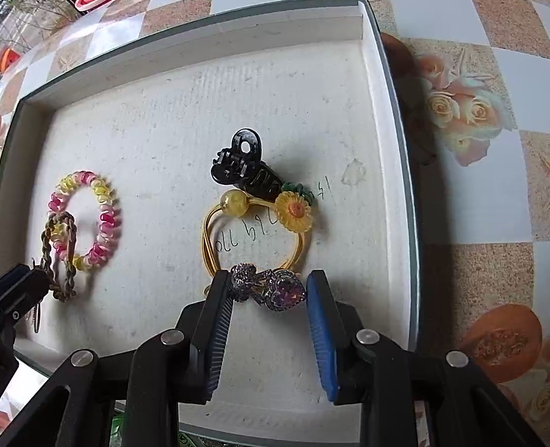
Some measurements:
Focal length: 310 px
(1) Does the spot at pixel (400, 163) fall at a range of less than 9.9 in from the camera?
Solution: Yes.
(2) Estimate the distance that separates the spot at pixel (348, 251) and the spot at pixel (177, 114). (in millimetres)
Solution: 128 mm.
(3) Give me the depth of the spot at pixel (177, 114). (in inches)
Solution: 6.7 in.
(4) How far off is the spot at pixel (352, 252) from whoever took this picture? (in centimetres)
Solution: 13.6 cm.
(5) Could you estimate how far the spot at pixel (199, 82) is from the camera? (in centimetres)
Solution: 17.3 cm.
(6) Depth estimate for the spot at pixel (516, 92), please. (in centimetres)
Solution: 12.8 cm.
